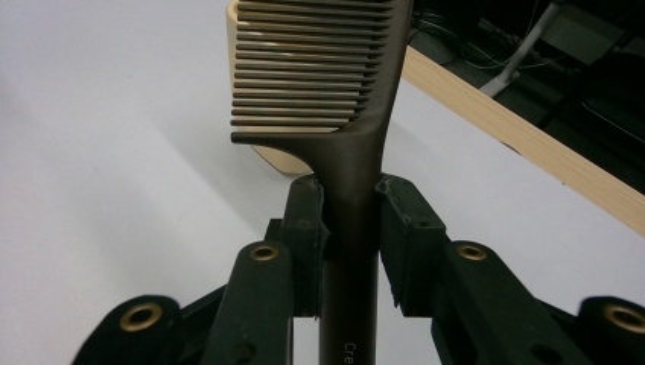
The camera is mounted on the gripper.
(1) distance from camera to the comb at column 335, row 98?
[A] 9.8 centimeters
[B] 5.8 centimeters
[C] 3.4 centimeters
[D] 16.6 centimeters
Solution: A
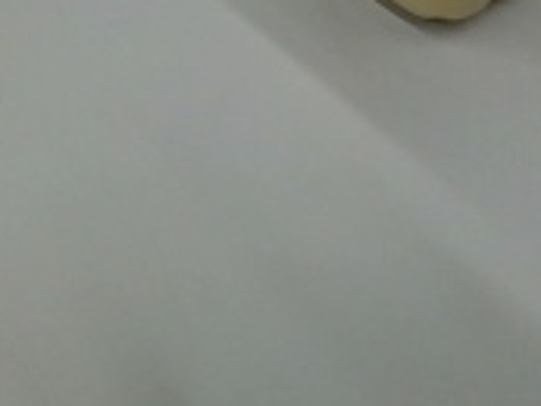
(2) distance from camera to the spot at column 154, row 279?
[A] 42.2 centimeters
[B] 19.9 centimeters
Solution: B
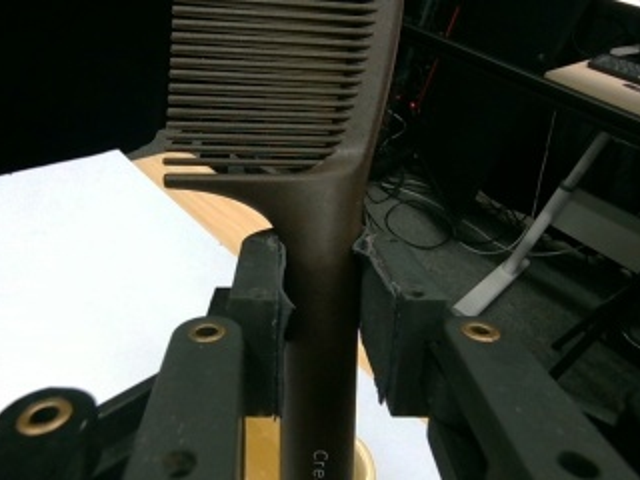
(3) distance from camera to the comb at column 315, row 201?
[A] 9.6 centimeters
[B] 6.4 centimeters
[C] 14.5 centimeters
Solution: A
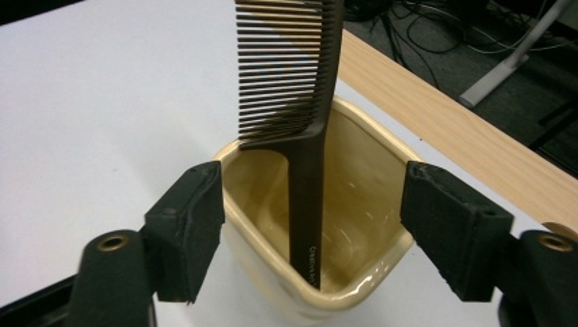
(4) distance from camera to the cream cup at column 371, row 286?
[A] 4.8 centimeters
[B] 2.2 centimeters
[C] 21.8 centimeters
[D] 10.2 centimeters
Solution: D
